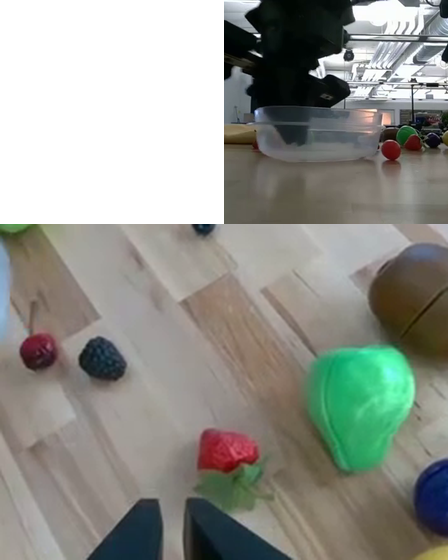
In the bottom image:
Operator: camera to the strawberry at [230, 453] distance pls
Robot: 266 mm
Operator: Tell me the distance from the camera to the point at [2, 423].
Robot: 299 mm
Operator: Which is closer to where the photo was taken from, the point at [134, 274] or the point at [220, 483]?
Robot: the point at [220, 483]
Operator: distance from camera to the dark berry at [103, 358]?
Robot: 299 mm
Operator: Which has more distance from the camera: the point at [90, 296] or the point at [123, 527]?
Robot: the point at [90, 296]
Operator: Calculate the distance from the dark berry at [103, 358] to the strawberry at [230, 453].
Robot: 92 mm
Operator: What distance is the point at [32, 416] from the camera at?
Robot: 301 mm
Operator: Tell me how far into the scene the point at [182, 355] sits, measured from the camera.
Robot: 317 mm
